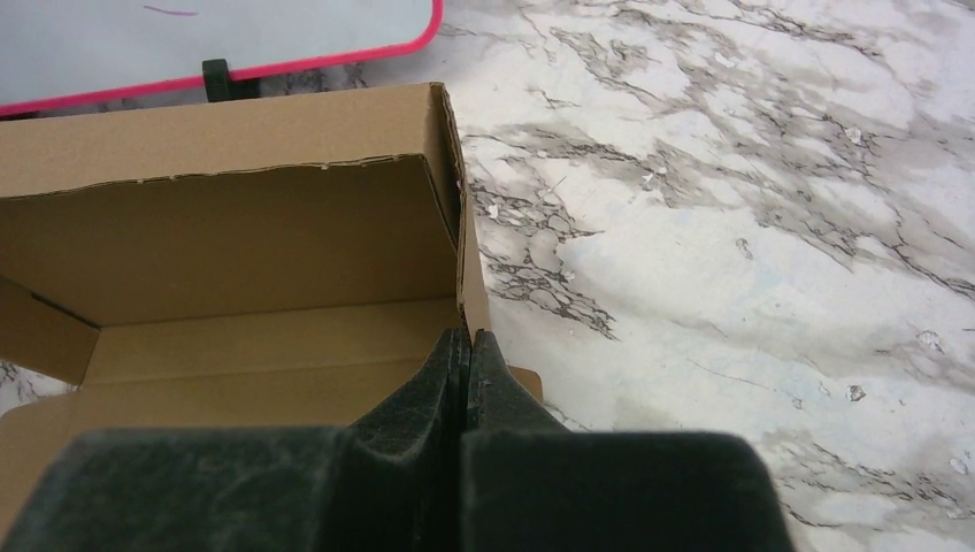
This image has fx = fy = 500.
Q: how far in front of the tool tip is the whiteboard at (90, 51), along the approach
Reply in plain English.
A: About 20.6 centimetres.
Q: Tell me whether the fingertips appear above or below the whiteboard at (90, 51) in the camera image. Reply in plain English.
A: In the camera image, the fingertips are below the whiteboard at (90, 51).
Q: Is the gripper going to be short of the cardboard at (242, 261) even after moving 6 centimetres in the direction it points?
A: no
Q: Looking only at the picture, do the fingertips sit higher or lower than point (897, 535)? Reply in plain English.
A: The fingertips are higher in the picture.
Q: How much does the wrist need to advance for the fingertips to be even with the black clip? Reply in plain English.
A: Estimated 18.6 centimetres.
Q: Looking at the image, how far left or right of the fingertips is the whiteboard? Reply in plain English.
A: I'd say 22.8 centimetres to the left.
